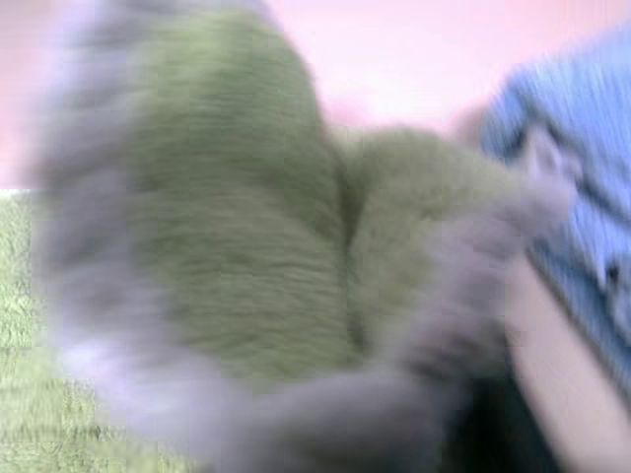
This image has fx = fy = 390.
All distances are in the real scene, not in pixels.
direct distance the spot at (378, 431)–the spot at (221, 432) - 4.2 centimetres
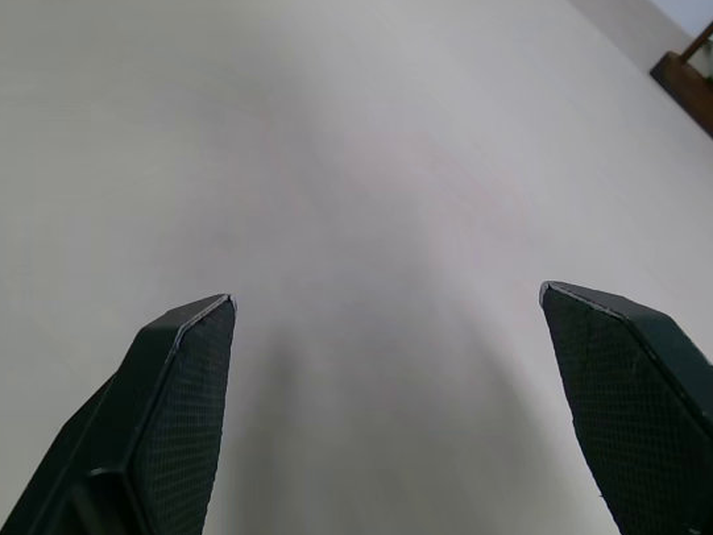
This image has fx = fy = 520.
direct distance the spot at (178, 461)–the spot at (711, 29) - 50.8 centimetres
